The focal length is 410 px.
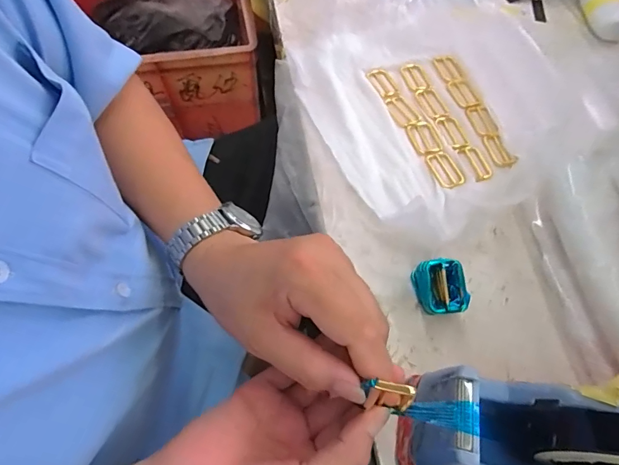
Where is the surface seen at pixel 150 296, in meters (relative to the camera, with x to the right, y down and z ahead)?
(-0.118, 0.048, 0.305)

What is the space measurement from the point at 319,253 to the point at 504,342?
0.219 m

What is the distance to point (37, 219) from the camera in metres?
0.212

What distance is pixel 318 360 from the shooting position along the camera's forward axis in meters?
0.228

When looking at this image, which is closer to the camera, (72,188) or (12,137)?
(12,137)

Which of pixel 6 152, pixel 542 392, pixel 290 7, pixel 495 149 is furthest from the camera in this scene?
pixel 290 7

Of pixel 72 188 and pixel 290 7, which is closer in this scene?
pixel 72 188

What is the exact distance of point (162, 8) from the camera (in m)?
1.460

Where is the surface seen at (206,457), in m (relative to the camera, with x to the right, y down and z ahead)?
(-0.056, 0.122, 0.223)

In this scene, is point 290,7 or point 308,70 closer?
point 308,70

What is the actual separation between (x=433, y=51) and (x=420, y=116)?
0.113 meters

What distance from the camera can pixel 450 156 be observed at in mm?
452

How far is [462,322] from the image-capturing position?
36.5 centimetres

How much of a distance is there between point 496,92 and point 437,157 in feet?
0.489

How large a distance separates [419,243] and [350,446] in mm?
204

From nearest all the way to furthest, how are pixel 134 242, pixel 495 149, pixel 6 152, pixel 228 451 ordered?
pixel 6 152, pixel 228 451, pixel 134 242, pixel 495 149

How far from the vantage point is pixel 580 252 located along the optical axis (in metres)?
0.344

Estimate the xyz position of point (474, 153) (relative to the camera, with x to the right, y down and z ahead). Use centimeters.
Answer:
(18.3, -8.7, 45.5)

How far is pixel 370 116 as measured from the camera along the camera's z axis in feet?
1.538

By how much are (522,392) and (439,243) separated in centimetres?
14.1

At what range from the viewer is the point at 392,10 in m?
0.521

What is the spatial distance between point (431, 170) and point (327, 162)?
0.376 feet

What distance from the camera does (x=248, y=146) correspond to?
0.599 meters
